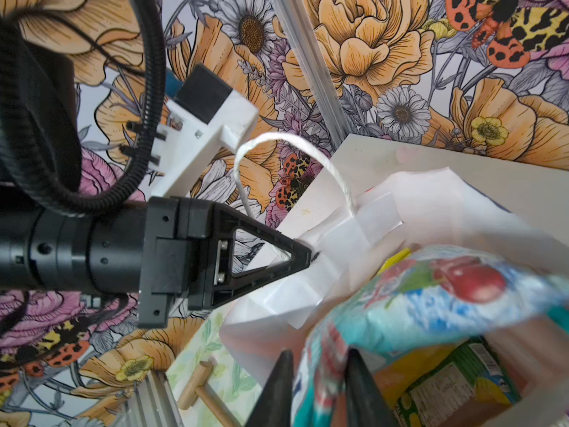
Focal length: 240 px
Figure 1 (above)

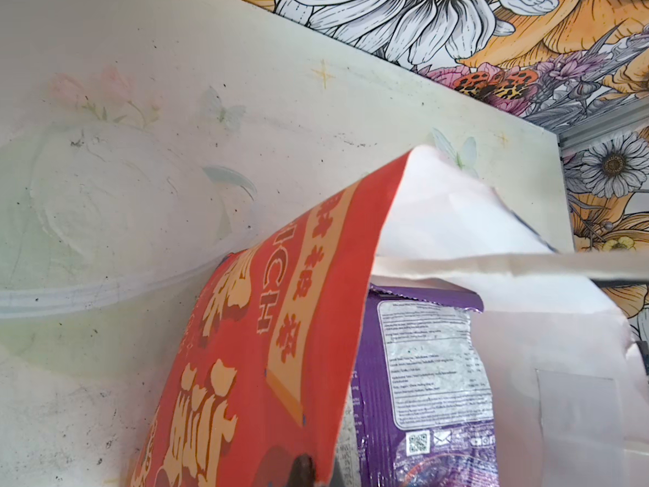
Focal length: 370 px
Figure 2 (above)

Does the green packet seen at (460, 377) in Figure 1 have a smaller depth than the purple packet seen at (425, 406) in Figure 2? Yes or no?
No
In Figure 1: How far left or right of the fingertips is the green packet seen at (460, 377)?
156 mm to the right
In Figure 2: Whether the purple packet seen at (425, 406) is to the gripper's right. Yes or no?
Yes
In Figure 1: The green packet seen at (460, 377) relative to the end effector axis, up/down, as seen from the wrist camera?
164 mm down
